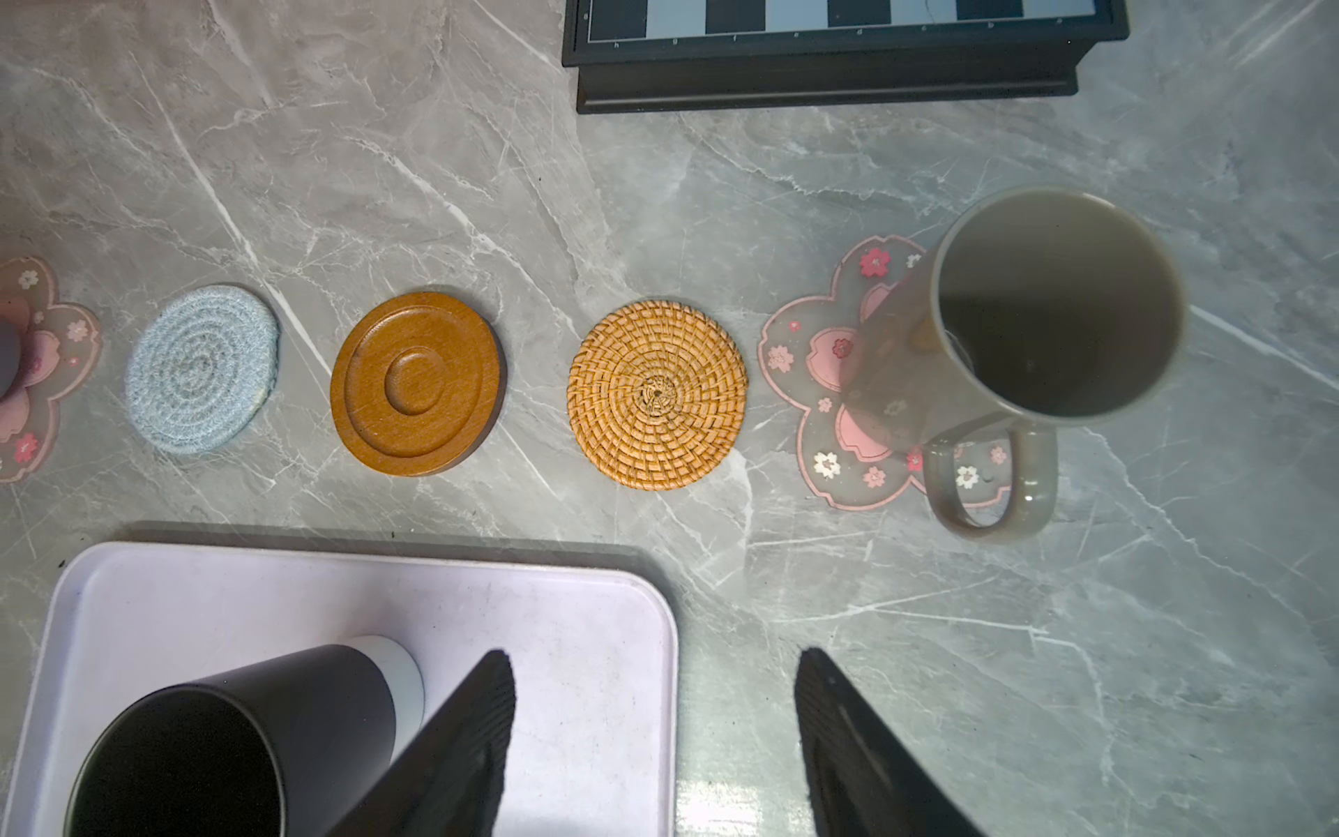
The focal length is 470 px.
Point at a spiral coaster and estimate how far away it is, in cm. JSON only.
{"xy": [657, 381], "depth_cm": 28.0}
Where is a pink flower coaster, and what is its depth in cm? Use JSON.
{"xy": [858, 475], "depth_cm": 26.3}
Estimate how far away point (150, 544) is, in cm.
28.4
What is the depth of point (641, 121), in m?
0.318
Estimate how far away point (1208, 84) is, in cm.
28.4
